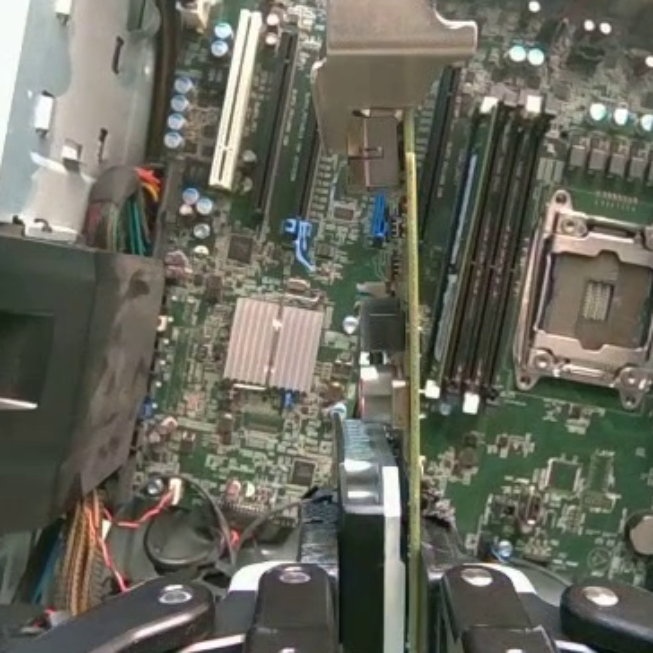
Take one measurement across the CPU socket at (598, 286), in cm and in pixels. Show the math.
Actual size ~ 8.4 cm
Edges: (583, 382), (610, 219)
Size in the image = sqrt((610 - 583)**2 + (382 - 219)**2) = 165 px
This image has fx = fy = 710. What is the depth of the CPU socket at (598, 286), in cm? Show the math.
Depth = focal length * actual size / size in the image = 710 * 8.4 / 165 = 36.1 cm
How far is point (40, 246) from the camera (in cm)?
22.1
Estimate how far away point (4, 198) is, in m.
0.215
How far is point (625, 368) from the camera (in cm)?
35.8
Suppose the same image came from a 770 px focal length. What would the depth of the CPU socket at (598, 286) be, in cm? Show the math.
Depth = focal length * actual size / size in the image = 770 * 8.4 / 165 = 39.2 cm
